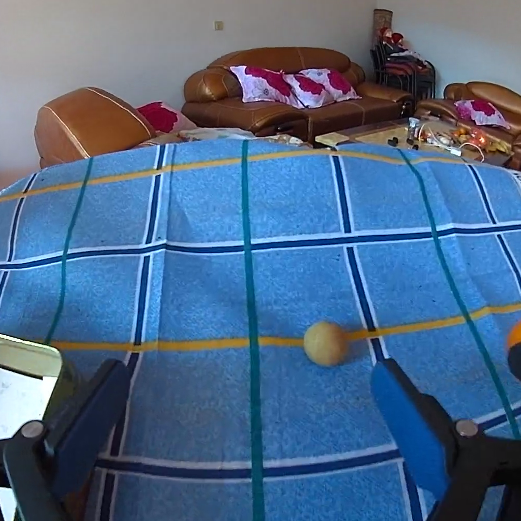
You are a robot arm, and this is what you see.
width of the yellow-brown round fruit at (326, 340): 1.0 inches
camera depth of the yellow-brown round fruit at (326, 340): 6.7 inches
